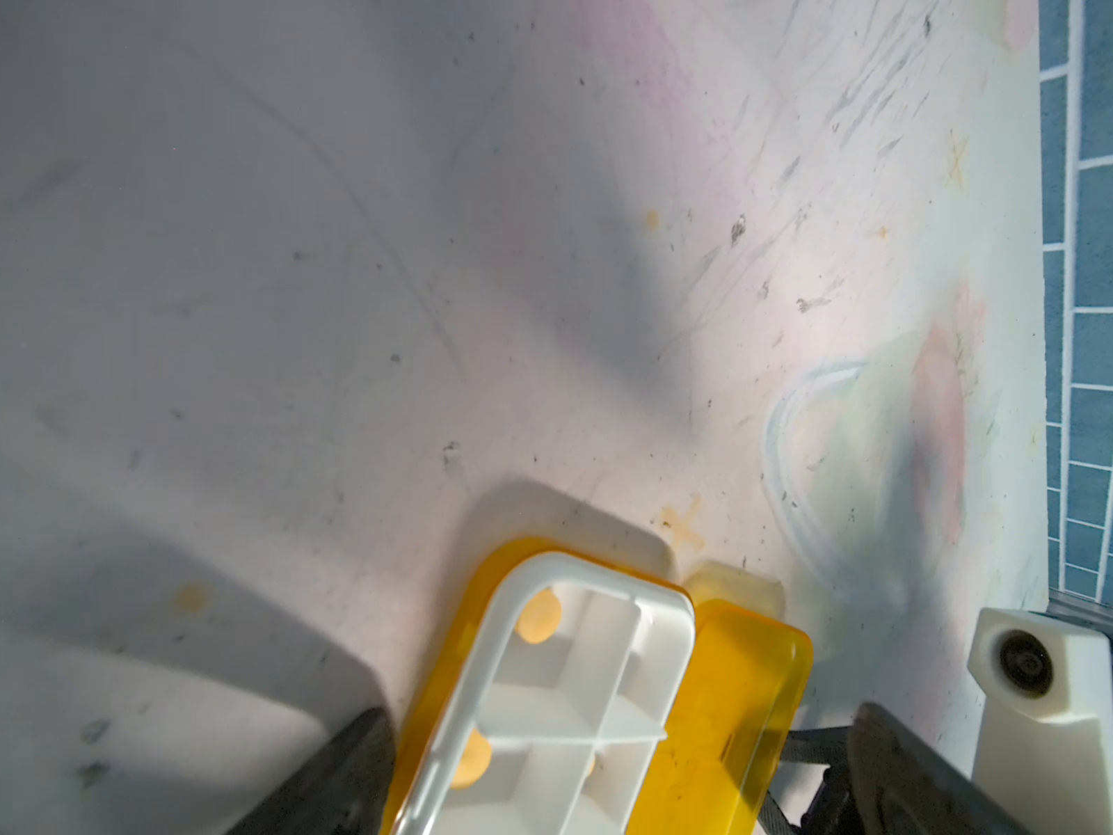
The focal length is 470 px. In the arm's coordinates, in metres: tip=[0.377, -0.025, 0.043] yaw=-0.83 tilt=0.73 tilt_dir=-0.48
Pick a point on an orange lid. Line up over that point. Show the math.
Orange lid: pixel (725, 714)
Spot straight below the gripper: (546, 642)
Error right in the image ≈ 0.052 m
Error up in the image ≈ -0.038 m
Image right, in the arm's axes = (cos(yaw), sin(yaw)) = (cos(-0.83), sin(-0.83)) = (0.675, -0.738)
Image up, in the arm's axes = (-sin(yaw), cos(yaw)) = (0.738, 0.675)
Move = error right · image right + error up · image up = 0.052 · (0.675, -0.738) + (-0.038) · (0.738, 0.675) = (0.007, -0.064) m
New position = tip + move = (0.377, -0.025) + (0.007, -0.064) = (0.384, -0.089) m
Distance to move = √(0.007² + (-0.064)²) = 0.064 m
Already lined up (within 0.02 m)? 0.064 ≥ 0.02, so no
